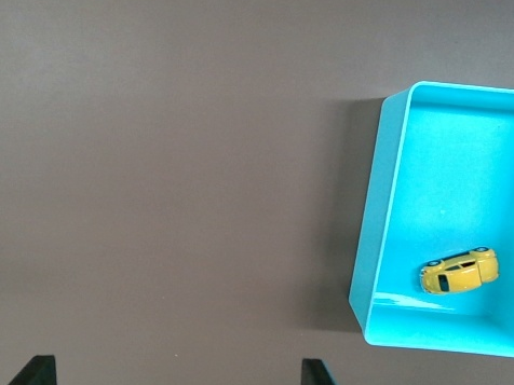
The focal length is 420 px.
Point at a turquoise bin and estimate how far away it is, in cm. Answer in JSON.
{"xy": [460, 182], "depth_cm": 57.7}
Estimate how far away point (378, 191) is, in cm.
53.1
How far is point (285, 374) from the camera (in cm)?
64.5
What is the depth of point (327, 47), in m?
0.548
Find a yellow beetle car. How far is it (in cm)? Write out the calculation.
Pixel: (460, 273)
Opposite edges: (455, 256), (465, 290)
Size in the image = sqrt((465 - 455)^2 + (290 - 256)^2) = 35 px
Physical size: about 4.9 cm
Depth = focal length * physical size / size in the image = 420 * 4.9 / 35 = 58.8 cm
